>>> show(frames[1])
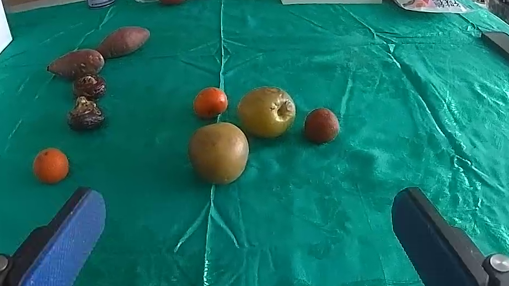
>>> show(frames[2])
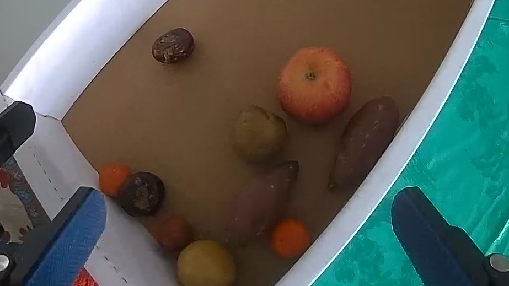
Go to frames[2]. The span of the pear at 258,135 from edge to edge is 4.9 cm.
